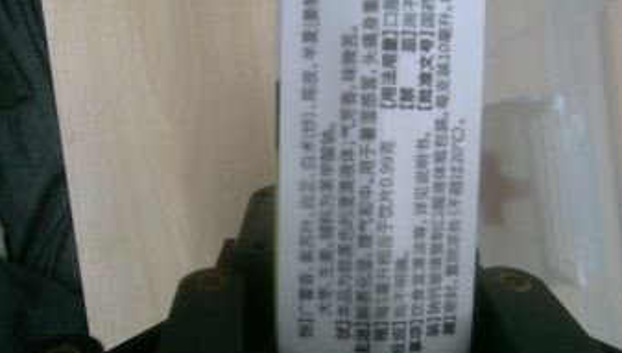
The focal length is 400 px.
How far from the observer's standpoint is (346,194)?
0.065 meters

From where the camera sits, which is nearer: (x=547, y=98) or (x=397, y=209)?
(x=397, y=209)

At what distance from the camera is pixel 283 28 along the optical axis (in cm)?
6.4

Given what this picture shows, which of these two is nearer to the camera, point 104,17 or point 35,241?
point 104,17

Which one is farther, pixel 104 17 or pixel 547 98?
pixel 547 98

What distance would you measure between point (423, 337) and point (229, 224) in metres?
0.164

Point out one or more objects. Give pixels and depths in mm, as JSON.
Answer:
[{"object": "white carton", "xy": [381, 189], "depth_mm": 66}]

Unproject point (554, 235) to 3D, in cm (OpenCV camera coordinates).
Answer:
(14.1, 3.4, 23.5)

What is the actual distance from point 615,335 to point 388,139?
0.262m

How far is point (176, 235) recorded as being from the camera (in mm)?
216

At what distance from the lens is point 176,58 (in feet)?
0.709

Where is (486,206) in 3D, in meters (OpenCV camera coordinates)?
(0.100, 0.017, 0.231)

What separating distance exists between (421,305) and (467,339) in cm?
1.1

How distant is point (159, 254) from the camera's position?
21.5 centimetres

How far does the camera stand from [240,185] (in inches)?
8.62

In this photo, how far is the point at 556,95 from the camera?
0.233 m

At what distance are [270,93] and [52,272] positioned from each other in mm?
229

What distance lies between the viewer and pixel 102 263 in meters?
0.212
